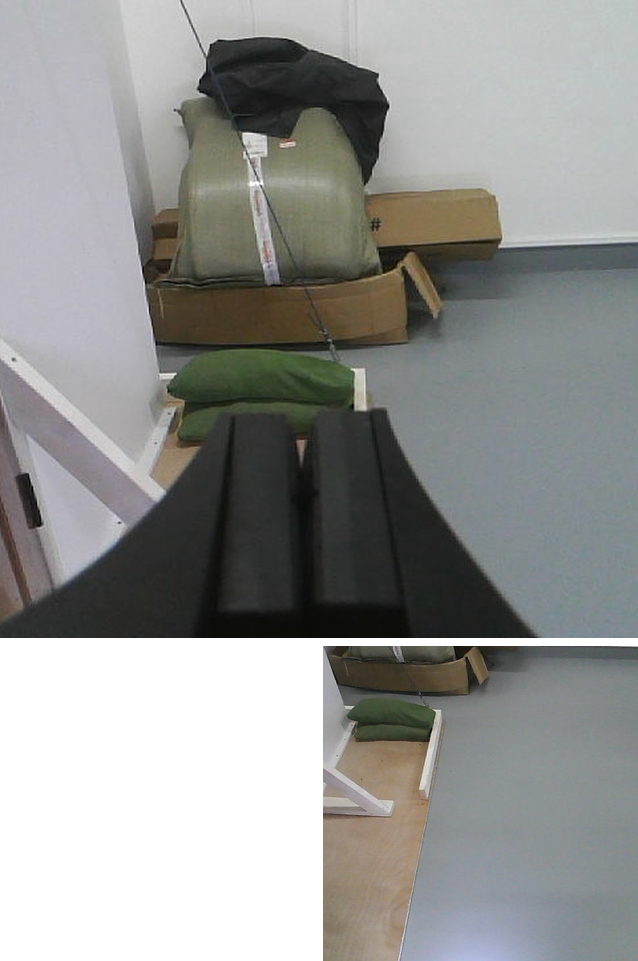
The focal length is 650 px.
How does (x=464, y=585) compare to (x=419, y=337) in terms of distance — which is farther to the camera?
(x=419, y=337)

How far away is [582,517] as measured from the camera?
1351 millimetres

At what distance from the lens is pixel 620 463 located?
1.495 metres

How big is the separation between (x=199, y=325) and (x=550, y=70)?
1439 mm

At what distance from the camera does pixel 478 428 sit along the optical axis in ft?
5.360

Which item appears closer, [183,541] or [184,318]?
[183,541]

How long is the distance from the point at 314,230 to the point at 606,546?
3.482 feet

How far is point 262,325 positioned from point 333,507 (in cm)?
193.1

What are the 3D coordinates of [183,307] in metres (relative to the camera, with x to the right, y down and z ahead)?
(-0.418, -0.035, 2.009)

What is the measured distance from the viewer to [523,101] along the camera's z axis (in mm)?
2250

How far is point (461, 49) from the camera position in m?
2.188

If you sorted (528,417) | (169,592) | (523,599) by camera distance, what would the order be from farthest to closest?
(528,417) > (523,599) > (169,592)

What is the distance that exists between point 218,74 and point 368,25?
1.823 feet

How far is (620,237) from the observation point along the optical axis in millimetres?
2434

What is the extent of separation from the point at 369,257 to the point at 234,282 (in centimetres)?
40.7

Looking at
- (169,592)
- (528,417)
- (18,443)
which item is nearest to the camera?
(169,592)

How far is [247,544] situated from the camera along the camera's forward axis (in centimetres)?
8.5

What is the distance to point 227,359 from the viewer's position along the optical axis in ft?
5.311

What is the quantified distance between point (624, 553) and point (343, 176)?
1202 mm

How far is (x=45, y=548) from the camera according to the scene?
1088 millimetres

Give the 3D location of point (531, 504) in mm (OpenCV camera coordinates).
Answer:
(435, 380, 1390)

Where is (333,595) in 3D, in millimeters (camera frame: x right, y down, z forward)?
(2, 31, 77)

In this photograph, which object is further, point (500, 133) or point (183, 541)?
point (500, 133)
